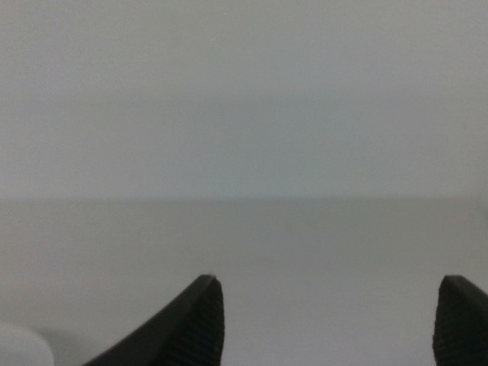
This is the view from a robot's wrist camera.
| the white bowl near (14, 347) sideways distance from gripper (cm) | left: 24.8 |
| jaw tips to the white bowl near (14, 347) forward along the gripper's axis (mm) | 207 |
